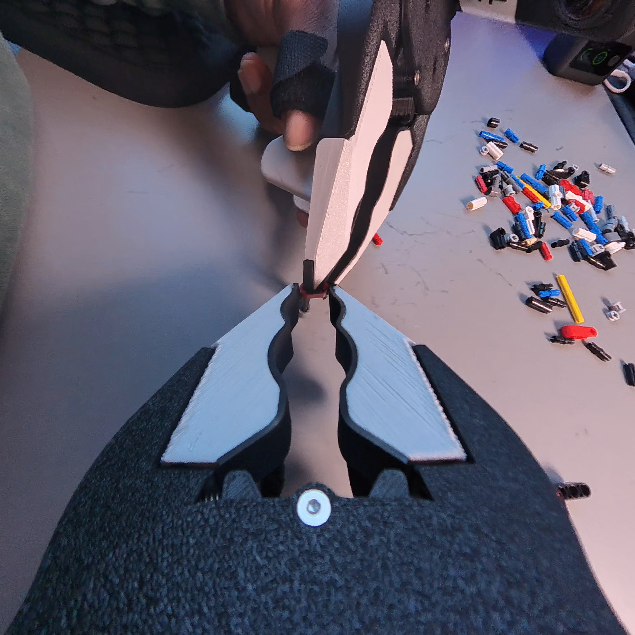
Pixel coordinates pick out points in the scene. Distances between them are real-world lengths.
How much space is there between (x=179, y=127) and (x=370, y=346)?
0.217 metres

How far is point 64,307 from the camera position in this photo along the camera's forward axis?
6.02 inches

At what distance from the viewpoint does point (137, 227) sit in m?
0.177

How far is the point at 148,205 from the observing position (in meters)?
0.184

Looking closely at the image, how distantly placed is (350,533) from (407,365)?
50 millimetres

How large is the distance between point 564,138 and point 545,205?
4.82 inches

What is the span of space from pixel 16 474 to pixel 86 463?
0.026 metres

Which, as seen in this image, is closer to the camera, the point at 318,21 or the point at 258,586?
the point at 258,586

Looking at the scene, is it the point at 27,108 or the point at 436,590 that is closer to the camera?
the point at 436,590

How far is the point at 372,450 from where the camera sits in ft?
0.222

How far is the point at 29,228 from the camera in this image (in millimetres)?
164

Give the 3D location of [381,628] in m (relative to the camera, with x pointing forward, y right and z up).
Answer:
(0.039, 0.009, -0.042)

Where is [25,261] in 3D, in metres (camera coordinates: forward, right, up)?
(0.157, -0.155, 0.029)

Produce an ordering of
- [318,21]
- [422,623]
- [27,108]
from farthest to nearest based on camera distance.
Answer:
[27,108] → [318,21] → [422,623]

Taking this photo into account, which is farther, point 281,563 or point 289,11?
point 289,11

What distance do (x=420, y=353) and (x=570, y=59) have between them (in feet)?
1.534

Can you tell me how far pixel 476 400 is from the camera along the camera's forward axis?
0.076 metres

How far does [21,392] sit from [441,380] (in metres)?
0.180

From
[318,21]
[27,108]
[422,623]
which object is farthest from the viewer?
[27,108]

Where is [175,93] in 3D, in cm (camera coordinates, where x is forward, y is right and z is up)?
(21.0, -10.0, 15.8)

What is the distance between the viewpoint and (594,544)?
16.4 centimetres

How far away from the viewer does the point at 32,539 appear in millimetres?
119

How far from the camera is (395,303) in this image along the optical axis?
0.195 meters
